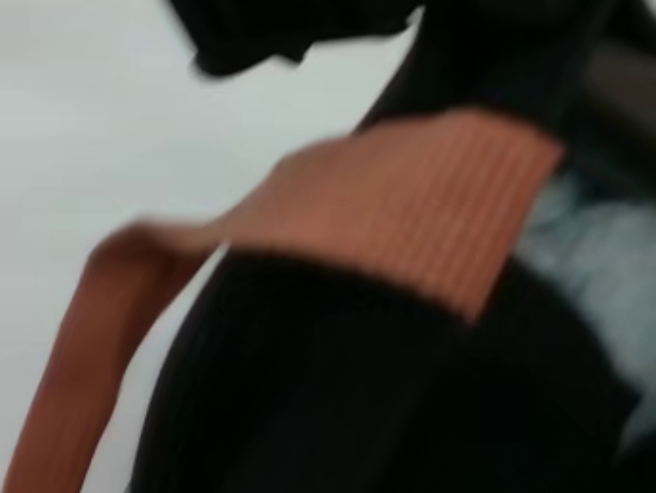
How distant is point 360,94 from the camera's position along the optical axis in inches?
27.49

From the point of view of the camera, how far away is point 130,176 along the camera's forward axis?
0.628 m

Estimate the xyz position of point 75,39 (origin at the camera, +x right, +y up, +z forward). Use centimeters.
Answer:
(-16.1, 13.2, 72.1)

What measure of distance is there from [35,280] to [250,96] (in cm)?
19.3

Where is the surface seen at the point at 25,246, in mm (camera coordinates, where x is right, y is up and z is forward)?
(-154, 0, 579)

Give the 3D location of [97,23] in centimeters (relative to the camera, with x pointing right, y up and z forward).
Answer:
(-15.0, 14.5, 73.6)

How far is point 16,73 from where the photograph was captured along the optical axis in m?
0.687

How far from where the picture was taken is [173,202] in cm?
61.5

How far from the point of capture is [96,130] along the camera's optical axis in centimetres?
65.5

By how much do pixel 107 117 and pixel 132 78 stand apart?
0.041 meters

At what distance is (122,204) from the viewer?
24.07 inches

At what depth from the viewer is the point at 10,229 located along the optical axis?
1.926 feet

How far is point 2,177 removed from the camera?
615 millimetres

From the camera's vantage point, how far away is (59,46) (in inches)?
28.02
